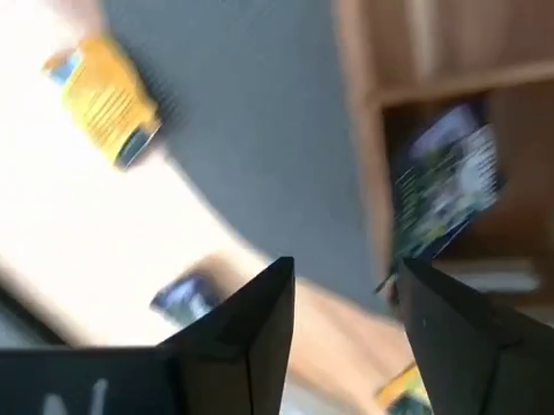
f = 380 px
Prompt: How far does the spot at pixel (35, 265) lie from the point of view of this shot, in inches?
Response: 13.0 inches

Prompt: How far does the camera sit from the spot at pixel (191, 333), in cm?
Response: 6.5 centimetres

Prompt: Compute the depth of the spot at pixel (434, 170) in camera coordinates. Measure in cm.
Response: 13.6 centimetres

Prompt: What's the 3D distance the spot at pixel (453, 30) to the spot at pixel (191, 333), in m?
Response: 0.148 metres

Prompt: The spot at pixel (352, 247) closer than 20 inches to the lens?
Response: yes

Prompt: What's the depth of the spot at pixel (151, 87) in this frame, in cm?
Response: 21.5 centimetres

